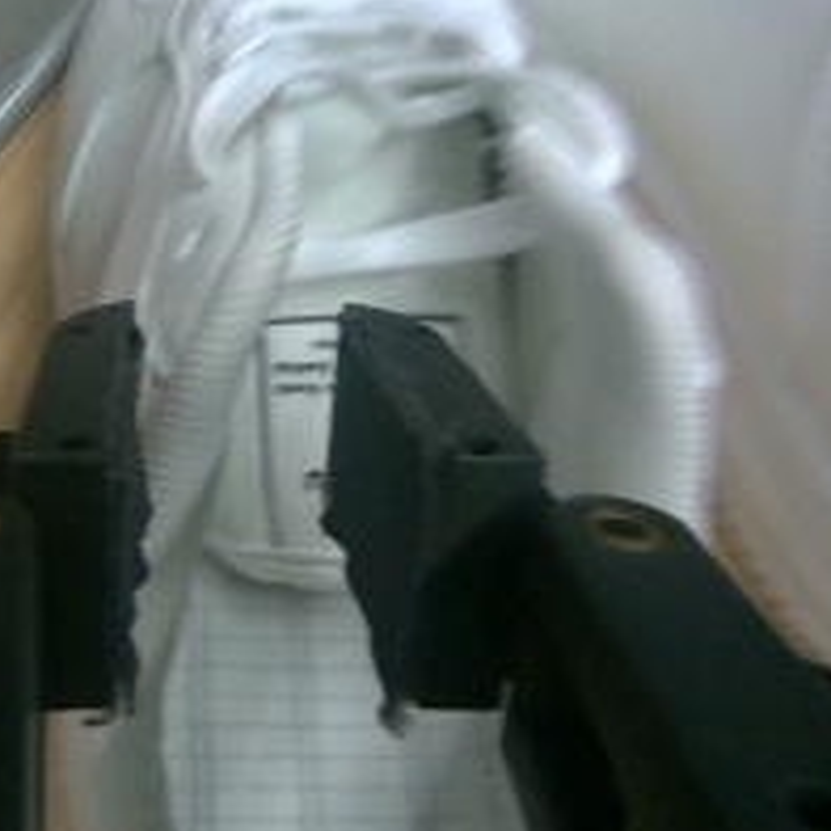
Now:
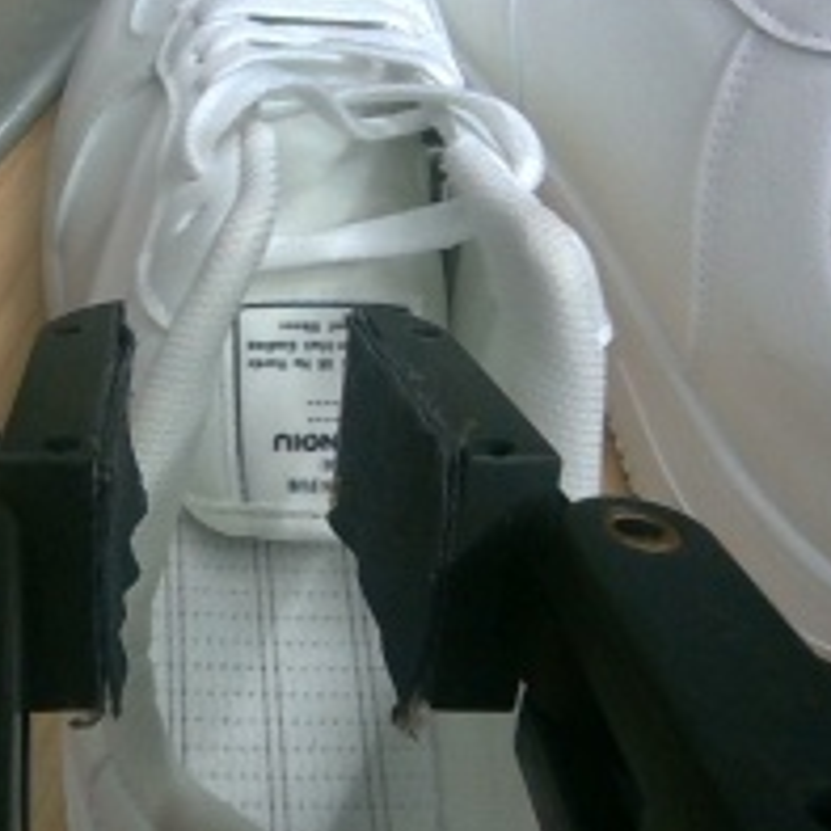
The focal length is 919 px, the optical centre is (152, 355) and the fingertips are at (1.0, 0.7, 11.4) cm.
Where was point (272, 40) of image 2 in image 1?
[297, 7]
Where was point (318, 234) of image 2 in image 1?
[354, 237]
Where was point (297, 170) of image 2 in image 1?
[327, 163]
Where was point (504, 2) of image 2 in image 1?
out of view
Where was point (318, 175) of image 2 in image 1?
[352, 168]
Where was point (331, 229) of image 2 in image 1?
[368, 232]
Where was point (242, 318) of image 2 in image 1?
[267, 336]
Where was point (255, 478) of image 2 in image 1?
[285, 520]
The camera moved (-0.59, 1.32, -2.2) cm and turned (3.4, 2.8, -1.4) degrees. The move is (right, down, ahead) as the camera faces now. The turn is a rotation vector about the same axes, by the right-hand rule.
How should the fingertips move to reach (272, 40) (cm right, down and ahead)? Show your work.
Match in image 1: (297, 7)
Lens distortion: small
Without the rotation = (297, 7) rotated by (-3.4, -2.8, 1.4) degrees = (256, 73)
Disparity in y = 73 - 40 = 33 px
Pixels from centre = 73 - 355 = -282 px
Depth = (focal length · move down - pixels from centre · move ahead) / disparity = (919 · 1.32 - (-282) · (-2.2)) / 33 = (1213.08 - 620.4) / 33 = 592.68 / 33 = 18.0 cm
Right of the camera = (x - centre x) · depth / focal length = (272 - 152) · 18.0 / 919 = 2.4 cm
Down from the camera = (y - centre y) · depth / focal length = (40 - 355) · 18.0 / 919 = -6.2 cm
From the fingertips = (right, down, depth) - fingertips = (2.4, -6.2, 18.0) - (1.0, 0.7, 11.4) = (1.4, -6.9, 6.6) cm
Between the fingers? no
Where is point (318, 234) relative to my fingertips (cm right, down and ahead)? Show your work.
Match in image 1: (354, 237)
Lens distortion: small
Without the rotation = (354, 237) rotated by (-3.4, -2.8, 1.4) degrees = (308, 297)
Disparity in y = 297 - 234 = 63 px
Pixels from centre = 297 - 355 = -58 px
Depth = (focal length · move down - pixels from centre · move ahead) / disparity = (919 · 1.32 - (-58) · (-2.2)) / 63 = (1213.08 - 127.6) / 63 = 1085.48 / 63 = 17.2 cm
Right of the camera = (x - centre x) · depth / focal length = (318 - 152) · 17.2 / 919 = 3.1 cm
Down from the camera = (y - centre y) · depth / focal length = (234 - 355) · 17.2 / 919 = -2.3 cm
From the fingertips = (right, down, depth) - fingertips = (3.1, -2.3, 17.2) - (1.0, 0.7, 11.4) = (2.1, -3.0, 5.8) cm
Between the fingers? no
